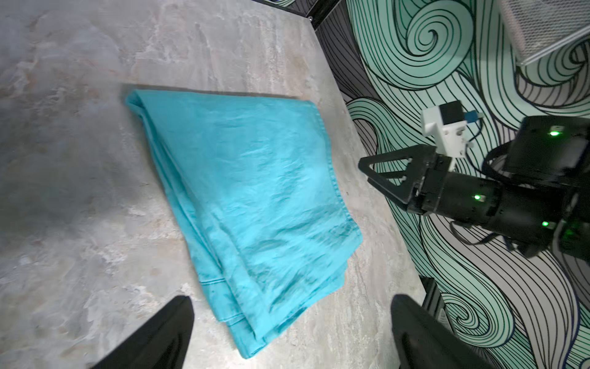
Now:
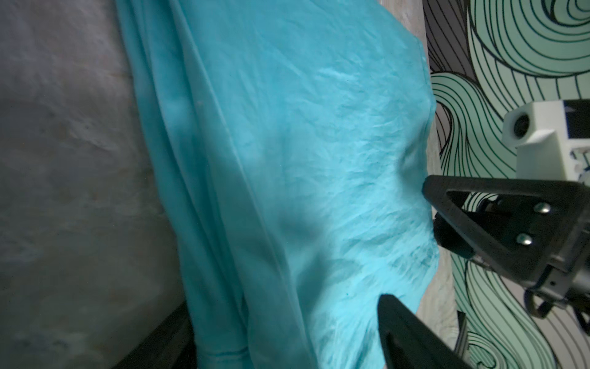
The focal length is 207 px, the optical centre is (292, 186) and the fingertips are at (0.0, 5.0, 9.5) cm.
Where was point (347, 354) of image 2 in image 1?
[280, 282]
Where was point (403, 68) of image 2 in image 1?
[299, 127]
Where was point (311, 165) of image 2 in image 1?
[244, 199]
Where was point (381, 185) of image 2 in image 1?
[294, 197]
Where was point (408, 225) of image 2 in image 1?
[322, 214]
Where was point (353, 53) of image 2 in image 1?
[261, 136]
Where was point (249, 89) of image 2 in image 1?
[204, 180]
